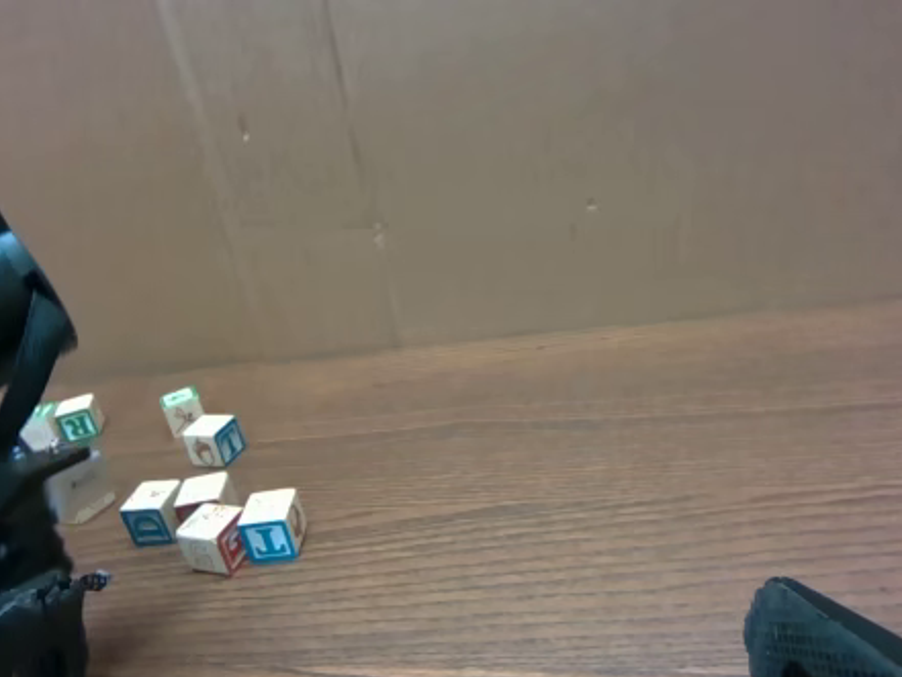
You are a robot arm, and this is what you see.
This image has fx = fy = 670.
After the wrist spins the camera 180 degrees about its viewing axis, where does the blue-lettered cube @ [271, 522] appear, left or right?
a. right
b. left
-> a. right
Measured horizontally, which side edge of the photo is a shorter distance from the pale wooden cube @ [213, 551]: left or right?
a. left
b. right
-> a. left
If air were blown at the blue-lettered cube @ [271, 522] from the photo's middle outward, which way would the blue-lettered cube @ [271, 522] be pushed, right or left?
a. right
b. left
-> b. left
